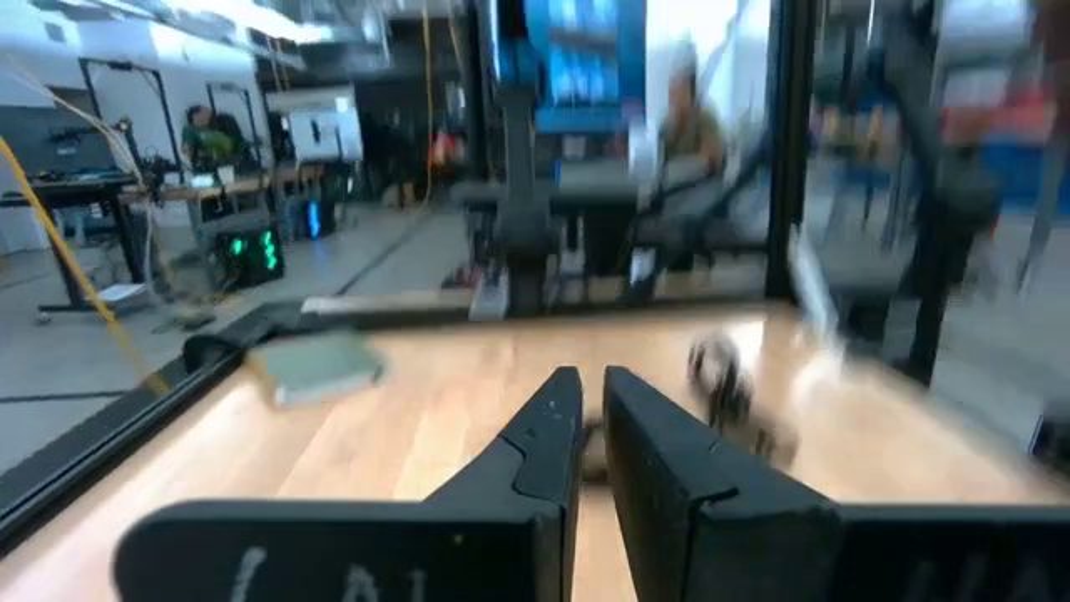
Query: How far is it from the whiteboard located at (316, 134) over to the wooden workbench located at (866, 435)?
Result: 598.4 centimetres.
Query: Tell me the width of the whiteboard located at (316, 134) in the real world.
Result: 67.0 centimetres.
